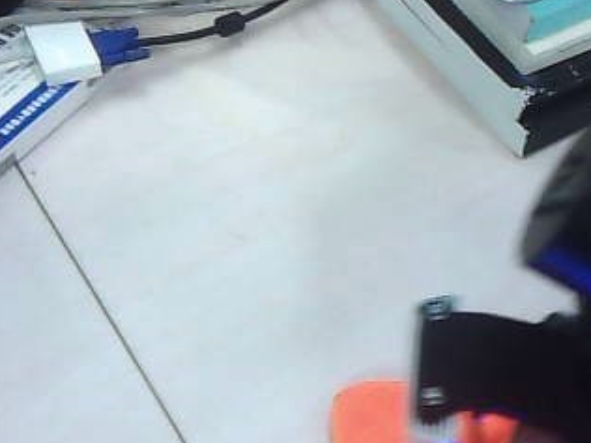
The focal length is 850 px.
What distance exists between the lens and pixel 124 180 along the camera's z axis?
2.032 ft

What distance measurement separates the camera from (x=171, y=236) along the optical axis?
23.31 inches

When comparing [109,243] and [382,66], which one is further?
[382,66]

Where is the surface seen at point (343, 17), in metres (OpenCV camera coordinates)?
(0.041, -0.175, 0.734)

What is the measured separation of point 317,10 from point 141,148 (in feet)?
0.684

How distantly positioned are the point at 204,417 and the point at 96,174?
203mm

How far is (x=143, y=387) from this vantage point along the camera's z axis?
52.5 cm

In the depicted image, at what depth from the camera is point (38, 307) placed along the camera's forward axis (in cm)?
55.6

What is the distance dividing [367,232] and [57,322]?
212mm

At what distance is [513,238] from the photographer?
60.1cm

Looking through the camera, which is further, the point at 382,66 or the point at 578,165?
the point at 382,66

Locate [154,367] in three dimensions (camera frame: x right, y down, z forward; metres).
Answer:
(-0.086, 0.090, 0.533)

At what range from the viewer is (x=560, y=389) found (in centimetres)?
36.2

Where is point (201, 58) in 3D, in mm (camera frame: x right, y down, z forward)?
(-74, -130, 696)

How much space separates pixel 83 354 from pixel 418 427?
247 mm

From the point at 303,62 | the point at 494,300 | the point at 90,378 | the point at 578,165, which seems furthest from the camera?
the point at 303,62

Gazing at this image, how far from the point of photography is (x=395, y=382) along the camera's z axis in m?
0.529

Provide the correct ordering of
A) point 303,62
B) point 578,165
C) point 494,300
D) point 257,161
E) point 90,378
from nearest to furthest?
point 578,165, point 90,378, point 494,300, point 257,161, point 303,62

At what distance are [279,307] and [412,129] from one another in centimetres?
19.1

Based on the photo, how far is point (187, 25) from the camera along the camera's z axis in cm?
70.2

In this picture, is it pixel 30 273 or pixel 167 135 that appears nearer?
pixel 30 273

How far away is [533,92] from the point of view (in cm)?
62.1

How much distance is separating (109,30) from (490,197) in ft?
1.014
